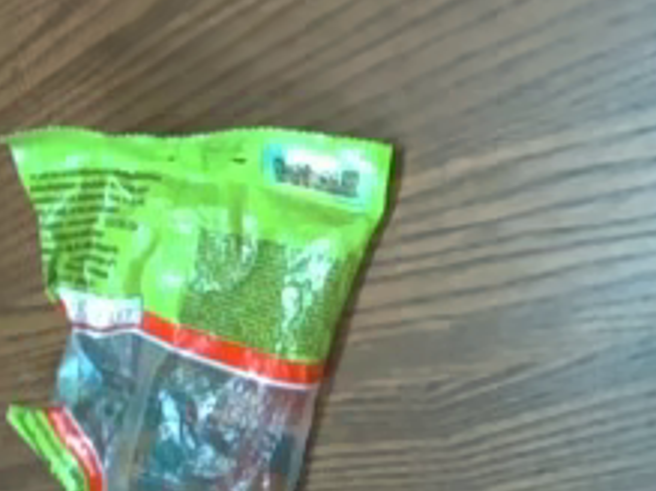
[request] Range to the point at 160,258? Report lengths in millimetres.
[reply] 363mm
[request] Depth estimate for the point at 100,447, please. Report lengths in millimetres.
[reply] 380mm
[request] what is distance of the point at 82,477 to the camera
Report lengths in millimetres.
[reply] 387mm
